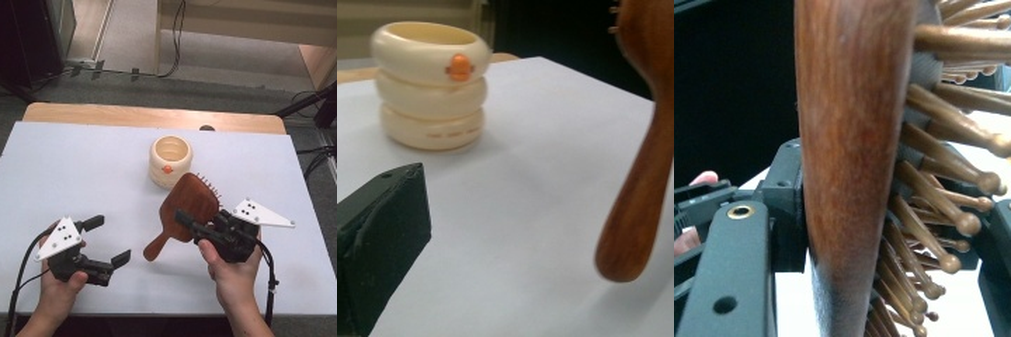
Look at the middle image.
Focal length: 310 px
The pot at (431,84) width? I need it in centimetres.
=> 9.7 cm
